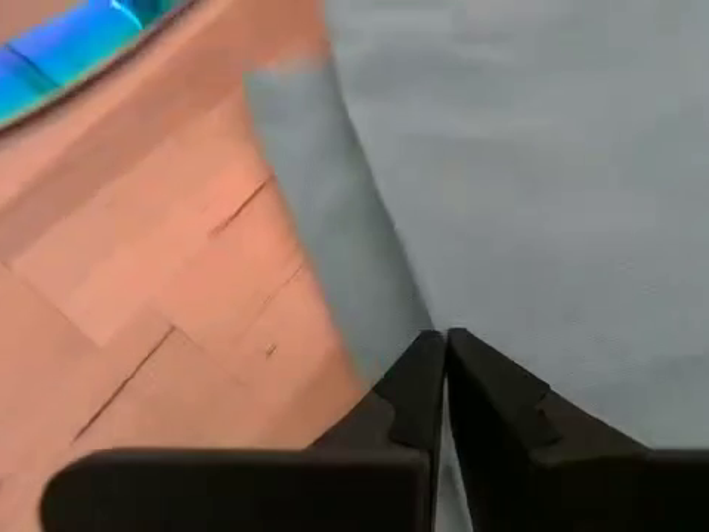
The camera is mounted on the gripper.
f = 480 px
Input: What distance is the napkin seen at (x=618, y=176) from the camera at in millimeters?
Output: The napkin seen at (x=618, y=176) sits about 135 mm away.
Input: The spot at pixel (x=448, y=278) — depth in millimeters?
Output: It's roughly 128 mm from the lens.
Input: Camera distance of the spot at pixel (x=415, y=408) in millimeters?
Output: 67 mm.
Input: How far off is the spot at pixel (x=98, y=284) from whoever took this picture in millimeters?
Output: Close to 126 mm.
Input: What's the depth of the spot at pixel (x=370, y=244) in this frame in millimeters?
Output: 131 mm, roughly.
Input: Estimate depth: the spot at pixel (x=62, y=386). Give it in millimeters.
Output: It's about 121 mm away.
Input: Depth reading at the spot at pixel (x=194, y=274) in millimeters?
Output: Around 128 mm.
